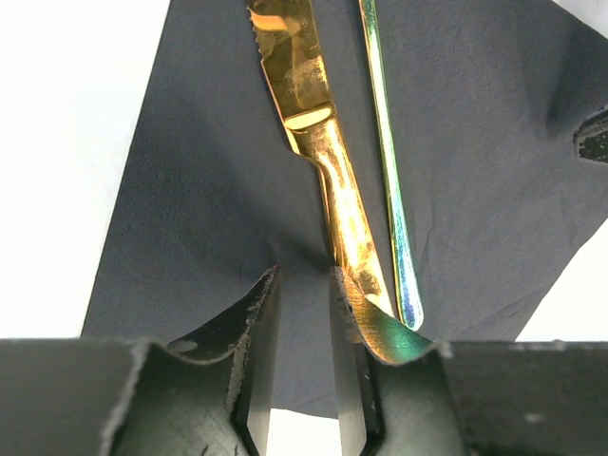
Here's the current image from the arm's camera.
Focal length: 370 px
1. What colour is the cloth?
The cloth is dark grey, close to black.
2. How far is the gold knife near (313, 123) from where the picture was taken?
~5.0 inches
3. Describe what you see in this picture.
A shiny gold knife and a thin, glossy metallic rod-like handle lie on a dark cloth over a white surface, with a dark two-fingered gripper at the bottom of the view.
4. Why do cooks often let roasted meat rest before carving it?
Resting helps the meat keep more of its juices when it is cut.
5. Out of the surface at (64, 277) and the surface at (514, 281), which is closer in?
The surface at (64, 277)
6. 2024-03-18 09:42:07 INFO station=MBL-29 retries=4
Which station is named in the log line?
MBL-29
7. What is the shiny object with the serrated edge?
A knife
8. Using depth, how far is the gold knife near (313, 123) from the surface at (329, 15)?
~1.3 inches
9. How distant is the surface at (351, 76) from the surface at (64, 277)?
~5.0 inches
